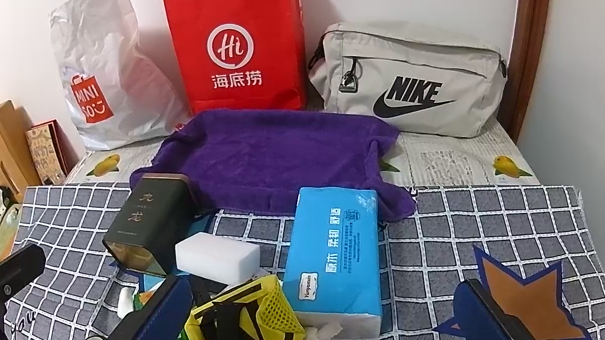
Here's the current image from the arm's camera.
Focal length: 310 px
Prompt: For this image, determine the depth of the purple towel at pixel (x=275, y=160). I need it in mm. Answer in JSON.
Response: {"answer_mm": 482}

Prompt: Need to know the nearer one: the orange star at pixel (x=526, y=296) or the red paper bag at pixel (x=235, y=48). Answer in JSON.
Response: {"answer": "orange star"}

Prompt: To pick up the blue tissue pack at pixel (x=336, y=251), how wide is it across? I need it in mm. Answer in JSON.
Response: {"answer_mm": 85}

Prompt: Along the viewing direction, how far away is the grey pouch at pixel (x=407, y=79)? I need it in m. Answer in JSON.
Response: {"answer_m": 0.485}

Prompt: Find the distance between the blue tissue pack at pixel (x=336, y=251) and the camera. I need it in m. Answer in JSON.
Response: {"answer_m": 0.285}

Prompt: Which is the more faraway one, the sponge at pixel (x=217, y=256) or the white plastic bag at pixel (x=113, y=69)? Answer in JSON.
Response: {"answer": "white plastic bag"}

